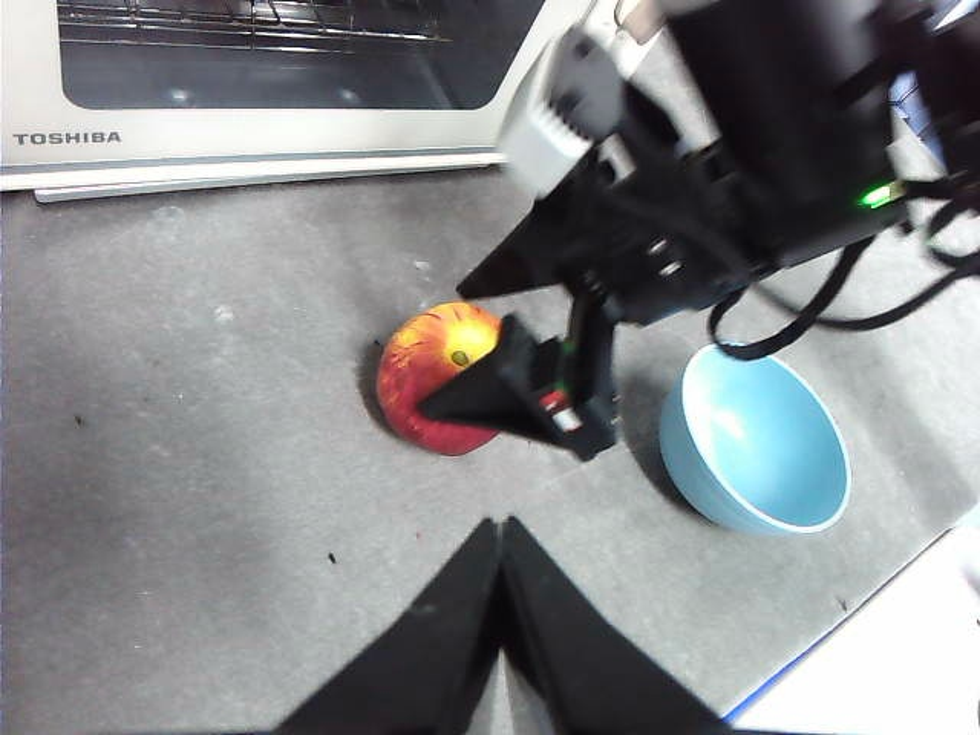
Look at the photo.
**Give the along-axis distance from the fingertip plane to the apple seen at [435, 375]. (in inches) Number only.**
8.2

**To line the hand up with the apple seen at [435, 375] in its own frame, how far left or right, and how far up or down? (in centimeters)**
left: 3.3, down: 5.0

